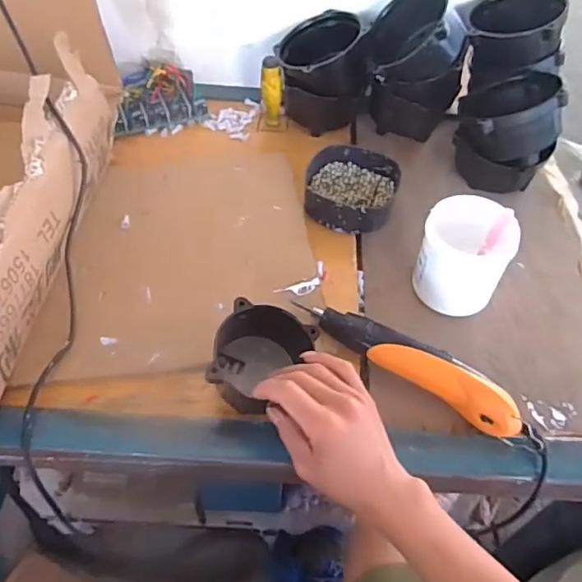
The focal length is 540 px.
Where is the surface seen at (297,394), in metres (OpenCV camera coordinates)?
(0.005, 0.084, 0.439)

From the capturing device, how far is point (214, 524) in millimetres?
1044

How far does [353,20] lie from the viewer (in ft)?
2.545

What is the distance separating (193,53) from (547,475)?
78.4 cm

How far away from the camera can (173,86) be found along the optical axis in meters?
0.852

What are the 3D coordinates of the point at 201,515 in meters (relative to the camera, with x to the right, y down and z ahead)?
(-0.173, 0.436, 1.039)

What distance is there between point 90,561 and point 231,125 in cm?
92.6

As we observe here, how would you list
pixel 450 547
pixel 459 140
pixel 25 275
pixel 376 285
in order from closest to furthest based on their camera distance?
pixel 450 547
pixel 25 275
pixel 376 285
pixel 459 140

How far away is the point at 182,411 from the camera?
0.542 metres

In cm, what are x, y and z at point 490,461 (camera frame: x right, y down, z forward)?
(19.4, 16.6, 52.3)

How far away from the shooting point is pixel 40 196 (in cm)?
55.1

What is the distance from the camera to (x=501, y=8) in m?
0.775

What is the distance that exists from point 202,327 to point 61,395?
15.7 centimetres

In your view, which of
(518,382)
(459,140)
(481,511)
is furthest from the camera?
(481,511)

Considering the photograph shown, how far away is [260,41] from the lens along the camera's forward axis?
861mm

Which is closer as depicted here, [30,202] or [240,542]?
[30,202]

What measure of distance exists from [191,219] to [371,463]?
1.314 ft

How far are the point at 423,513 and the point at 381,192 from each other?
1.386 ft

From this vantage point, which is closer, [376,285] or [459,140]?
[376,285]

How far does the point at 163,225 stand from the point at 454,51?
450mm

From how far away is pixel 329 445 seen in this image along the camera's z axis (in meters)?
0.432

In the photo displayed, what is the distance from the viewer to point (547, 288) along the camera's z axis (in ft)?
2.220

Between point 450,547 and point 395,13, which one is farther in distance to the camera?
point 395,13
